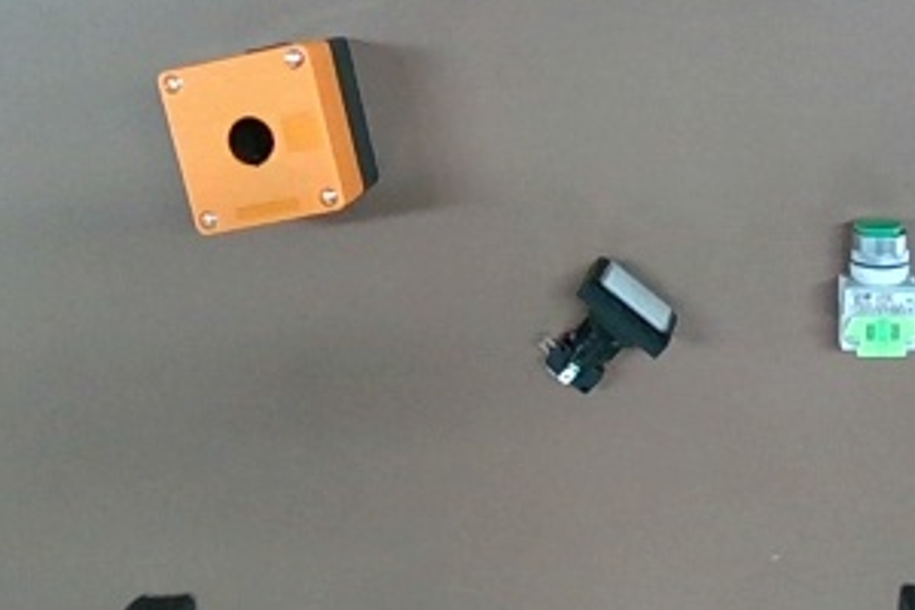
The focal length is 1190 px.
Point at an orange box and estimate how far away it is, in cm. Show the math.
Position in the image: (266, 123)
Opposite edges: (178, 158), (365, 114)
Apparent size = √((365 - 178)² + (158 - 114)²) = 192 px
Physical size ≈ 8.7 cm
Distance from the camera = focal length · physical size / apparent size = 1190 · 8.7 / 192 = 53.9 cm
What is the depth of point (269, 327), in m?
0.611
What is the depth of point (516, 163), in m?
0.590
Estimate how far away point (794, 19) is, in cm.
57.1
